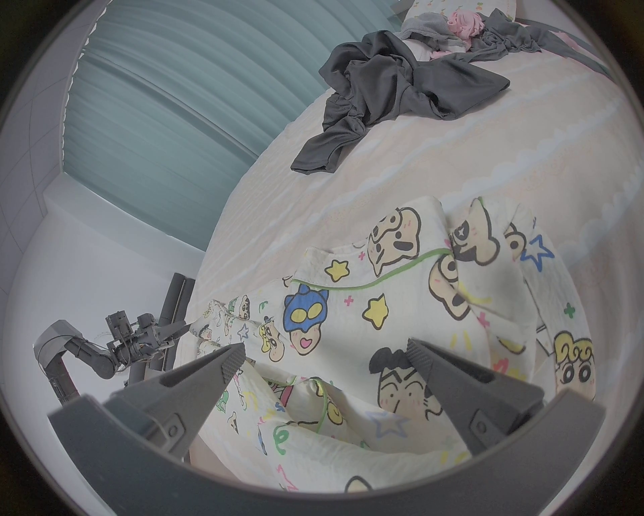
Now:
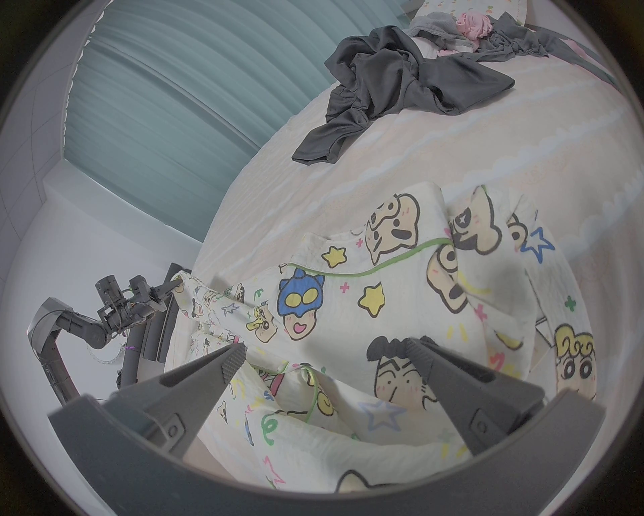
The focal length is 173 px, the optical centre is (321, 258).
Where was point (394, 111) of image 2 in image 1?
[391, 118]
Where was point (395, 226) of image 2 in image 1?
[397, 238]
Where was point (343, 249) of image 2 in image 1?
[346, 262]
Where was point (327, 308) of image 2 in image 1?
[332, 321]
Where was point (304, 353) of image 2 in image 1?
[310, 368]
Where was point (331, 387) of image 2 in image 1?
[340, 397]
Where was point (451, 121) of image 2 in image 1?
[448, 127]
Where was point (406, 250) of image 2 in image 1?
[407, 261]
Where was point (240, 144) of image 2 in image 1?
[238, 154]
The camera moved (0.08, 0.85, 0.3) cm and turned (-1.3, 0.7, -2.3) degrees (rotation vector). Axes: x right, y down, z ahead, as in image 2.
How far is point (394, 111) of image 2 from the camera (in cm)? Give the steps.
Match in image 1: (391, 118)
Lens distortion: too large to triangulate
Depth ≈ 19.9 cm
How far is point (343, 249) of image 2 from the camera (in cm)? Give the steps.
Match in image 1: (346, 262)
Lens distortion: small
Corrected for the turn = (346, 262) rotated by (1.3, -0.7, 2.3) degrees = (344, 259)
Shift in y = 259 - 249 = 10 px
Pixels from centre = 259 - 258 = 1 px
Depth = (focal length · move down - pixels from centre · move ahead) / shift = (173 · 0.85 - 1 · 0.3) / 10 = (147.05 - 0.3) / 10 = 146.75 / 10 = 14.7 cm
